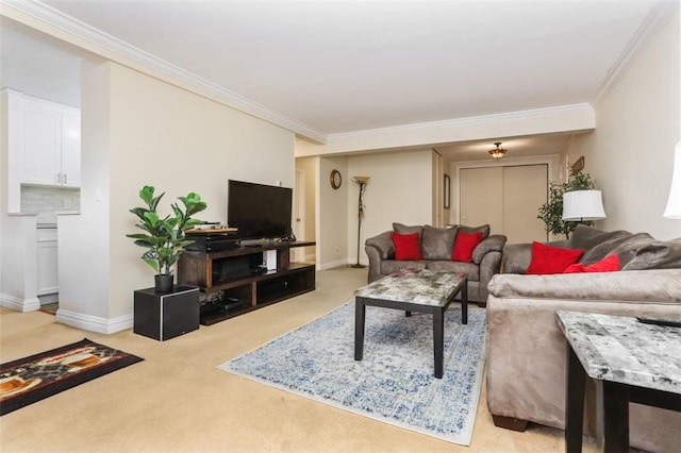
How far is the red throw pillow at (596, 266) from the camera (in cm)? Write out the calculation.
Endpoints: (564, 270), (620, 264)
Real size: about 30.3 cm
Size in the image = sqrt((620 - 564)^2 + (270 - 264)^2) = 56 px
Focal length: about 340 px
Distance = focal length * real size / size in the image = 340 * 30.3 / 56 = 184.0 cm
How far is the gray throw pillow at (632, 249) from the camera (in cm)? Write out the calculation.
Endpoints: (620, 269), (655, 239)
Real size: about 26.3 cm
Size in the image = sqrt((655 - 620)^2 + (269 - 239)^2) = 46 px
Distance = focal length * real size / size in the image = 340 * 26.3 / 46 = 194.4 cm
